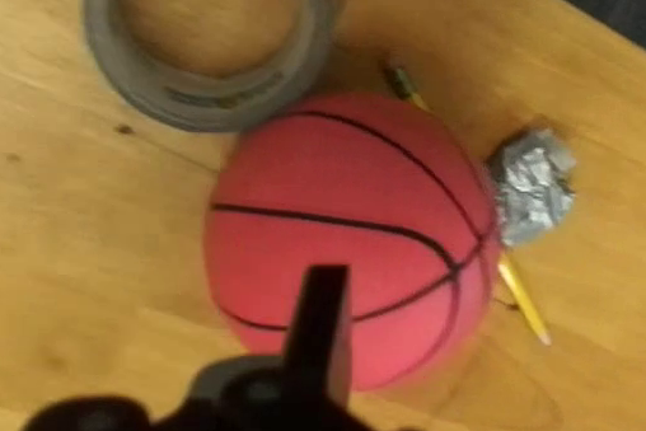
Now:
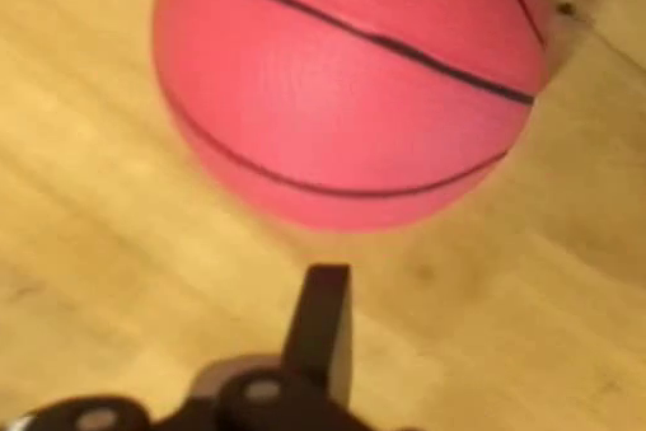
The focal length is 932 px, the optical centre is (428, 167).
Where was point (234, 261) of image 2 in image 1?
out of view
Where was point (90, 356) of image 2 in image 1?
out of view
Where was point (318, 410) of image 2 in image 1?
on the gripper
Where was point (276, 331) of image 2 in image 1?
out of view
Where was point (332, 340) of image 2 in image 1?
on the gripper
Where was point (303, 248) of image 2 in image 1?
out of view
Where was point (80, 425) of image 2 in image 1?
on the gripper
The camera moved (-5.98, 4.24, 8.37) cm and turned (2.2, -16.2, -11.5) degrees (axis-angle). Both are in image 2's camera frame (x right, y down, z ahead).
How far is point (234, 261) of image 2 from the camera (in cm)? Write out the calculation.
Match in image 1: out of view, so can't triangulate
Estimated depth ≈ 39.7 cm
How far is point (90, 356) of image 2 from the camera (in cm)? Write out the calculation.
Match in image 1: out of view, so can't triangulate
Estimated depth ≈ 42.4 cm
